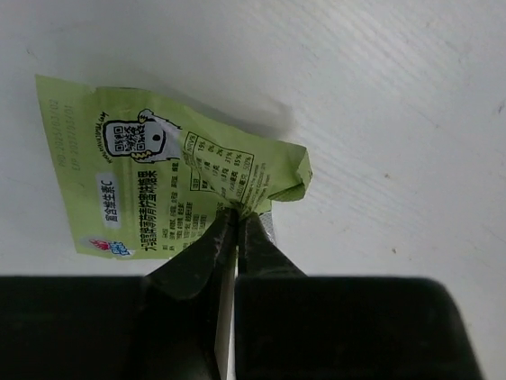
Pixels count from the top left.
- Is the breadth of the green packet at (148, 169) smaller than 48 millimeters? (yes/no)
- No
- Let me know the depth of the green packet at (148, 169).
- About 138 millimeters from the camera.
